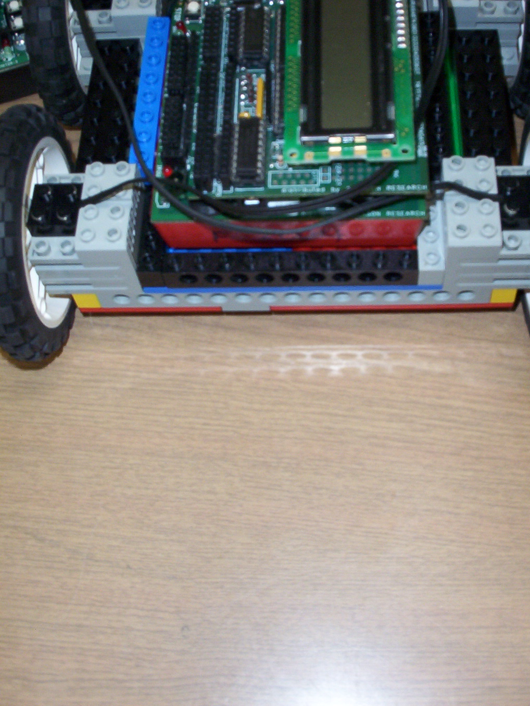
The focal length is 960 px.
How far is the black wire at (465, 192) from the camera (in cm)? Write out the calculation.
Edges: (432, 183), (501, 197)
Physical size ≈ 2.1 cm
Apparent size = √((501 − 432)² + (197 − 183)²) = 70 px
Distance = focal length × physical size / apparent size = 960 × 2.1 / 70 = 28.8 cm
